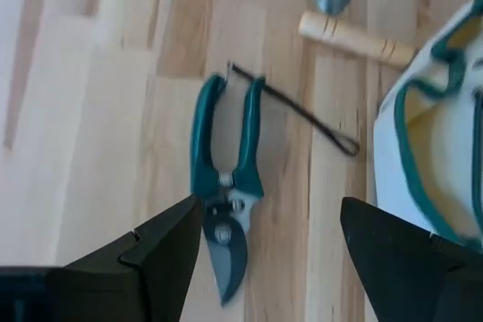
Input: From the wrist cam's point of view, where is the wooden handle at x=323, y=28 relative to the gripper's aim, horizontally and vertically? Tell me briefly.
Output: 50 mm right and 78 mm up.
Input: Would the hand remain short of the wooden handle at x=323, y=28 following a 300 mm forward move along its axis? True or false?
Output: false
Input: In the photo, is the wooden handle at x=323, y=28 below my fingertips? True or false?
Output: False.
